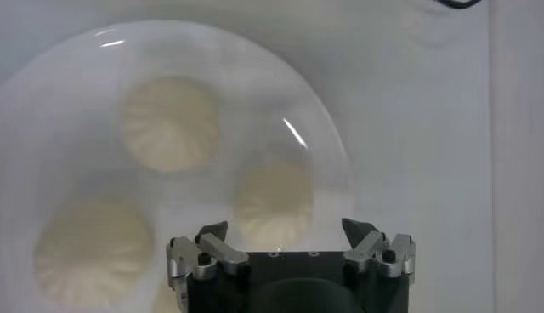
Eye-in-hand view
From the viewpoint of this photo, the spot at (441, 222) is 35 cm away.
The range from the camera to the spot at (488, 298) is 39 cm.
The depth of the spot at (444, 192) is 35 cm.
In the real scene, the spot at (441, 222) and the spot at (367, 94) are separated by 19 cm, point to point.
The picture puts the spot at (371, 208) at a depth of 32 cm.
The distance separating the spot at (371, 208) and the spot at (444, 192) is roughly 11 cm.
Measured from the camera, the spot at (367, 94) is 32 cm away.
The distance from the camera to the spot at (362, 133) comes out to 31 cm.
